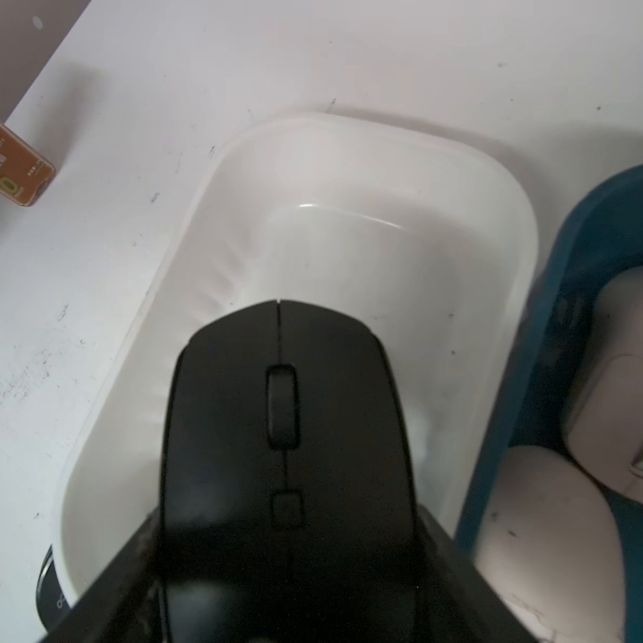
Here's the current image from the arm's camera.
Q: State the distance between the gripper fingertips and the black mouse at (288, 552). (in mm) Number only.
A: 24
